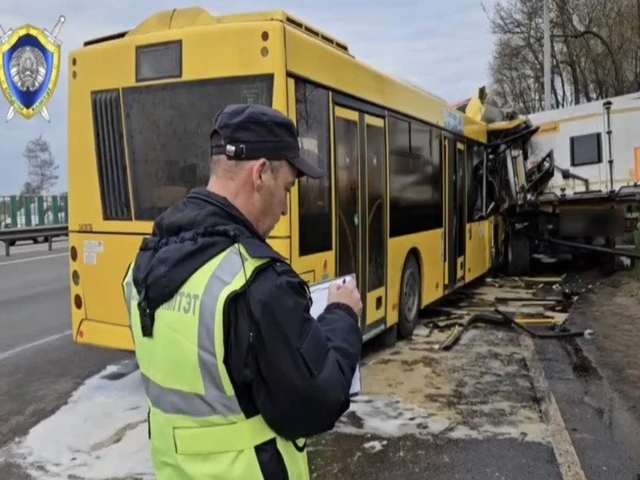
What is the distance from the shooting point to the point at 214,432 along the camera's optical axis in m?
1.72

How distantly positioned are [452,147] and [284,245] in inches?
214

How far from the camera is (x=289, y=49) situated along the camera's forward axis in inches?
218

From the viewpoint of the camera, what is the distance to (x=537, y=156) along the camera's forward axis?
14365 mm

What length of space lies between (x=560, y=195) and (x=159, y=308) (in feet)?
43.7

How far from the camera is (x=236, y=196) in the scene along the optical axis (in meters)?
1.87

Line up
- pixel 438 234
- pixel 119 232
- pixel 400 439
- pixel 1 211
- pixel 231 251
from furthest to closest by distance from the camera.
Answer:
pixel 1 211 → pixel 438 234 → pixel 119 232 → pixel 400 439 → pixel 231 251

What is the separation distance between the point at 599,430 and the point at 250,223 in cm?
443

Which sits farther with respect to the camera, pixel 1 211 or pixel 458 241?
pixel 1 211

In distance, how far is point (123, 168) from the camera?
619 centimetres

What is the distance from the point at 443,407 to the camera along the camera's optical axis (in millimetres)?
5863

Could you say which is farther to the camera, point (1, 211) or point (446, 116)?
point (1, 211)

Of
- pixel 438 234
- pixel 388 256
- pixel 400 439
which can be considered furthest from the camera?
pixel 438 234

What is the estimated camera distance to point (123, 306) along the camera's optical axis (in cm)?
615

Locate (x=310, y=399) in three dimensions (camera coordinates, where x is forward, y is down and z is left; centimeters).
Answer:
(169, 37, 2)

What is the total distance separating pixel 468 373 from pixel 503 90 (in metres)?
42.2

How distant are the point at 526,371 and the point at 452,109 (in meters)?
4.69

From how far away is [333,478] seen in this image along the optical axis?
448 cm

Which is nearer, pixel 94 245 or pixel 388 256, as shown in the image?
pixel 94 245

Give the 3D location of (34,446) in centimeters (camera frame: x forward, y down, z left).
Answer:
(502, 141, 195)

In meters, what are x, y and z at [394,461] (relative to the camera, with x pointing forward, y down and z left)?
(4.74, 1.44, -0.48)

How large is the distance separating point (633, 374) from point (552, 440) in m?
2.38

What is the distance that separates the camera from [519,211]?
13.8 m
